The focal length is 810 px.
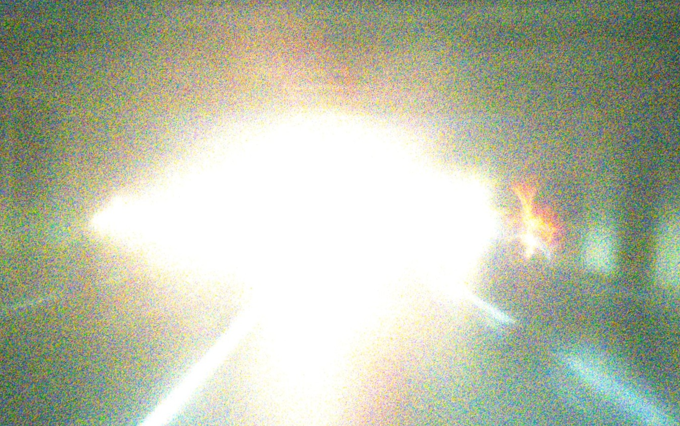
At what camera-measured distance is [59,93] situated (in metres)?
29.9

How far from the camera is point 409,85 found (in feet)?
76.8

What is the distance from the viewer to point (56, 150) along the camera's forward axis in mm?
33430

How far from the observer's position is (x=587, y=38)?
63.5 feet

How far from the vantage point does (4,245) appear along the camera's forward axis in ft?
88.1

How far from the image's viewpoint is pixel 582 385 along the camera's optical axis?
7801mm

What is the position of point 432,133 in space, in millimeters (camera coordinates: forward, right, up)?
(52698, 6025, 4978)

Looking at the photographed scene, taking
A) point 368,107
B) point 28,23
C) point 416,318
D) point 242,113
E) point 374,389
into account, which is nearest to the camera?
point 374,389

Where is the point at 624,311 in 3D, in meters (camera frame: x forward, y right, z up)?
(16.27, 5.78, -1.91)

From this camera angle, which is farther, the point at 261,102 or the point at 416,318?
the point at 416,318

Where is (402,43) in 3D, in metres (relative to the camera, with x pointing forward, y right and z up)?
(20.76, 1.60, 4.16)

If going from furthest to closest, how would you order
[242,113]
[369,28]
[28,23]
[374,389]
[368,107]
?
[242,113] > [368,107] > [28,23] > [369,28] > [374,389]

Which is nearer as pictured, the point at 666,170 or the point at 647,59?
the point at 666,170

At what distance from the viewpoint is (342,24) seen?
19.9 meters

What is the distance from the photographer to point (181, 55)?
2281cm

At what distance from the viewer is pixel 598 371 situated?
806 centimetres

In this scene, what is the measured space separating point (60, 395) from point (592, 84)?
1827 cm

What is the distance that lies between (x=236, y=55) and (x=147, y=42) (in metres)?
2.73

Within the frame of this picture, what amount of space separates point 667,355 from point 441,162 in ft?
139

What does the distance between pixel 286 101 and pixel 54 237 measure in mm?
11367

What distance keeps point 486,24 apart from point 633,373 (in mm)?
13218

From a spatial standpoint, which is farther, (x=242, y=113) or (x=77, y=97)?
(x=242, y=113)

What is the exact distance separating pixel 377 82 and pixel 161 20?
628cm
